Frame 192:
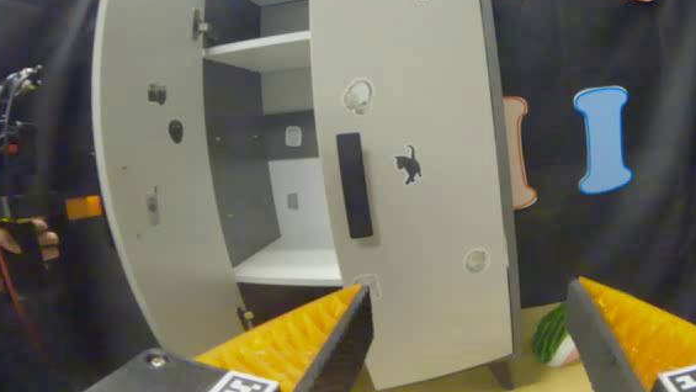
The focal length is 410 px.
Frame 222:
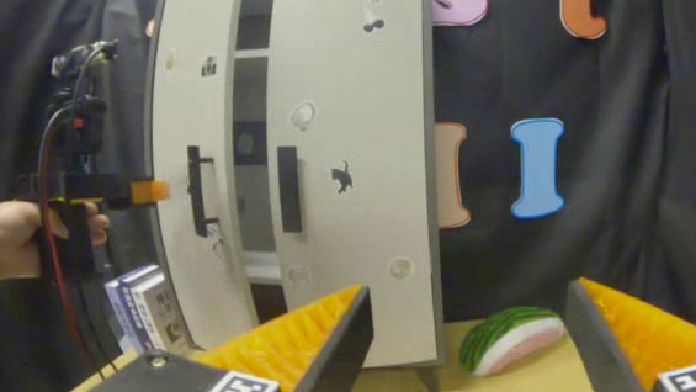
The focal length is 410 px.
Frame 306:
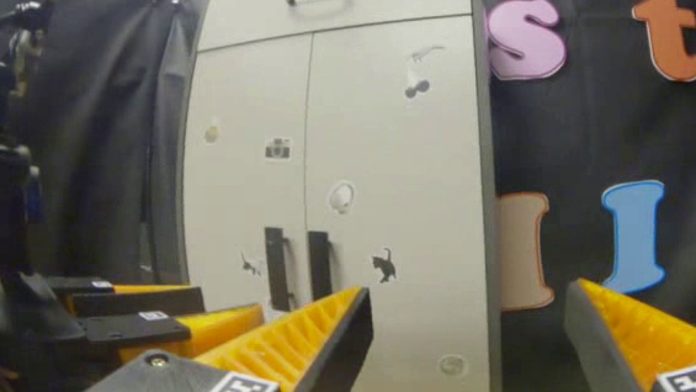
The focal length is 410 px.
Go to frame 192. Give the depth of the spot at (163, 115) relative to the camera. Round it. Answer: approx. 57 centimetres
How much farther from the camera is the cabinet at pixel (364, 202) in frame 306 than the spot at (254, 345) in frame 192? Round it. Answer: 43 centimetres
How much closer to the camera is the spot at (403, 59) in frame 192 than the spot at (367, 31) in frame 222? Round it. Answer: 9 centimetres
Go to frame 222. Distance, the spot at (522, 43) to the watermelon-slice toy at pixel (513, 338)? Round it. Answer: approx. 86 centimetres
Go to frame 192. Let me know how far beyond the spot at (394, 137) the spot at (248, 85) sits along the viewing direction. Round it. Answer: approx. 29 centimetres
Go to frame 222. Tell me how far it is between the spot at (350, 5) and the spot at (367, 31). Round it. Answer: approx. 6 centimetres
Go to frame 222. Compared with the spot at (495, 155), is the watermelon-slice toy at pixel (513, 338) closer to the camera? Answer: yes
